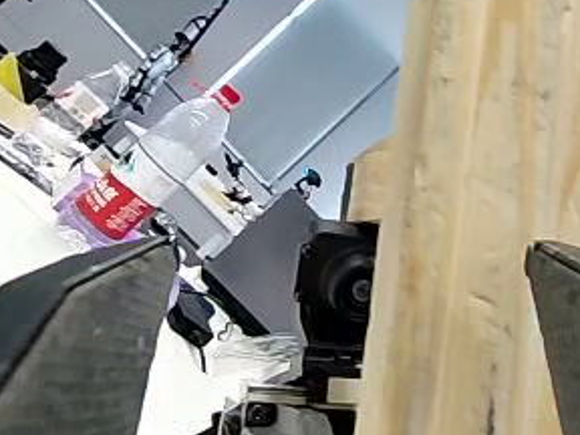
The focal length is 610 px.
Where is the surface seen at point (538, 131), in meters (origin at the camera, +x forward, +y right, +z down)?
(0.116, 0.049, -0.017)

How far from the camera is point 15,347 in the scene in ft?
0.212

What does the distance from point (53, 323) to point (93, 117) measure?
38.92 inches

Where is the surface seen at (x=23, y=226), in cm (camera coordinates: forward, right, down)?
(82.7, -33.3, 1.2)

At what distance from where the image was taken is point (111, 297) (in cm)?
8.2

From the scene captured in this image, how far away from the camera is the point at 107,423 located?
81mm

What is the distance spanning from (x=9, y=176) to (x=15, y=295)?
91.3cm

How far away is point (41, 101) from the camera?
1.100 m

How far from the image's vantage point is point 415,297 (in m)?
0.111

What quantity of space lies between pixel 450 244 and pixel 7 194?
2.797 feet

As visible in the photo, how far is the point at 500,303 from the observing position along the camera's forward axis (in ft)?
0.366

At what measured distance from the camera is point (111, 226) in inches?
34.59

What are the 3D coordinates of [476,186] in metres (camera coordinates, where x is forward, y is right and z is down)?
(0.113, 0.036, -0.006)

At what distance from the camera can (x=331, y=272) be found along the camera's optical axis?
0.205 m

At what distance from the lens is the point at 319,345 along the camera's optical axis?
0.665 ft
